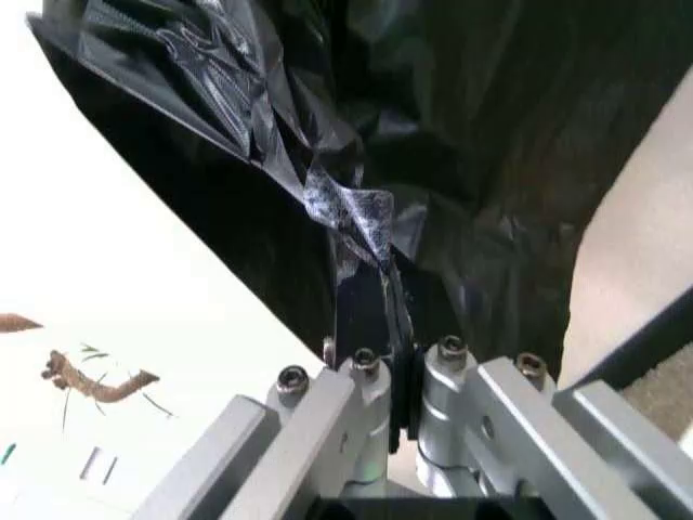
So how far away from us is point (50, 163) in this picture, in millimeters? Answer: 431 mm.
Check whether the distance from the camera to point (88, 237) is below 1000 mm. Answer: Yep.
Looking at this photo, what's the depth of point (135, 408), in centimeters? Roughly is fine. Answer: 116 cm.
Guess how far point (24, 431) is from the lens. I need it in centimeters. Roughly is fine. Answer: 102 cm.
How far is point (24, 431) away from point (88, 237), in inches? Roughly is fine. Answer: 35 in.
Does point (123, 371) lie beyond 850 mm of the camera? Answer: Yep.
